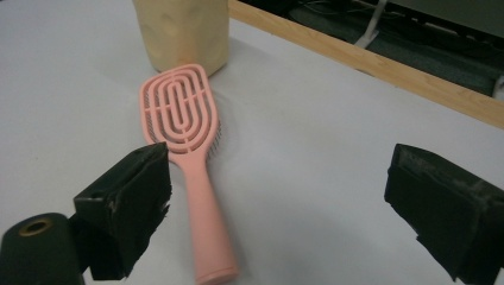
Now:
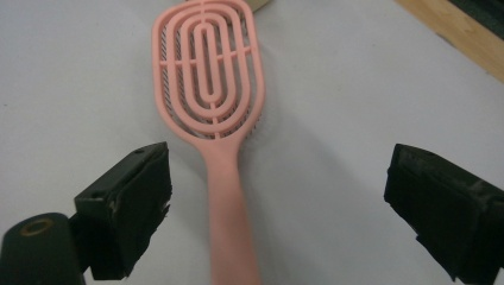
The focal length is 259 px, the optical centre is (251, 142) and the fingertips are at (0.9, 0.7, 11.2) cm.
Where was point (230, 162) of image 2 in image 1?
[201, 168]
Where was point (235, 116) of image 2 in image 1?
[200, 134]
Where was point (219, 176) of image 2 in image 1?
[194, 180]
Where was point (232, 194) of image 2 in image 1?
[206, 193]
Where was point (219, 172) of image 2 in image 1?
[193, 177]
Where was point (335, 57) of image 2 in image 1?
[277, 93]
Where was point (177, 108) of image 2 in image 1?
[159, 136]
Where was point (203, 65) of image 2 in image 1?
[175, 107]
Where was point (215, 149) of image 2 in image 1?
[189, 160]
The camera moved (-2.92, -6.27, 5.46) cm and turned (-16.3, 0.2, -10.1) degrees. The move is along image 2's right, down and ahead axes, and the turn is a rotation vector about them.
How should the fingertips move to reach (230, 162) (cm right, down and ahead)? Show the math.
Match in image 1: (201, 168)
Lens distortion: small
Corrected for the turn = (201, 168) rotated by (16.3, -0.2, 10.1) degrees = (202, 85)
Parallax in y = 85 − 162 = -77 px
Pixels from centre = 85 − 142 = -57 px
Depth = (focal length × move down − pixels from centre × move ahead) ÷ parallax = (259 × (-6.27) − (-57) × 5.46) ÷ (-77) = (-1623.93 − (-311.22)) ÷ (-77) = -1312.71 ÷ (-77) = 17.0 cm
Right of the camera = (x − centre x) × depth ÷ focal length = (230 − 251) × 17.0 ÷ 259 = -1.4 cm
Down from the camera = (y − centre y) × depth ÷ focal length = (162 − 142) × 17.0 ÷ 259 = 1.3 cm
From the fingertips = (right, down, depth) − fingertips = (-1.4, 1.3, 17.0) − (0.9, 0.7, 11.2) = (-2.3, 0.6, 5.8) cm
Between the fingers? no
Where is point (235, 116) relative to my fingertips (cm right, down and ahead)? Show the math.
Match in image 1: (200, 134)
Lens distortion: small
Corrected for the turn = (200, 134) rotated by (16.3, -0.2, 10.1) degrees = (205, 48)
Parallax in y = 48 − 116 = -68 px
Pixels from centre = 48 − 142 = -94 px
Depth = (focal length × move down − pixels from centre × move ahead) ÷ parallax = (259 × (-6.27) − (-94) × 5.46) ÷ (-68) = (-1623.93 − (-513.24)) ÷ (-68) = -1110.69 ÷ (-68) = 16.3 cm
Right of the camera = (x − centre x) × depth ÷ focal length = (235 − 251) × 16.3 ÷ 259 = -1.0 cm
Down from the camera = (y − centre y) × depth ÷ focal length = (116 − 142) × 16.3 ÷ 259 = -1.6 cm
From the fingertips = (right, down, depth) − fingertips = (-1.0, -1.6, 16.3) − (0.9, 0.7, 11.2) = (-1.9, -2.3, 5.1) cm
Between the fingers? no
